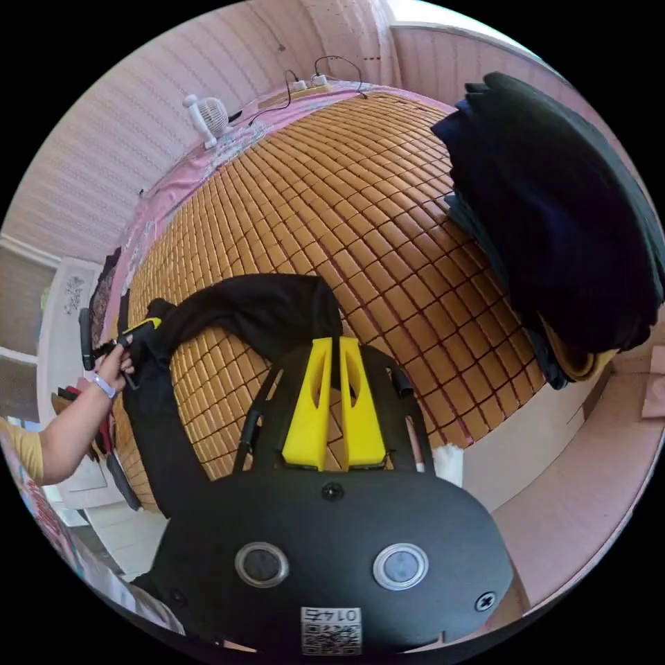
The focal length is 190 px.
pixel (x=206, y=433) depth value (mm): 285
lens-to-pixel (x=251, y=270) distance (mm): 268
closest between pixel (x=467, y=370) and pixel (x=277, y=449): pixel (x=277, y=449)
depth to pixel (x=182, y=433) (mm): 300
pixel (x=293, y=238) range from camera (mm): 251
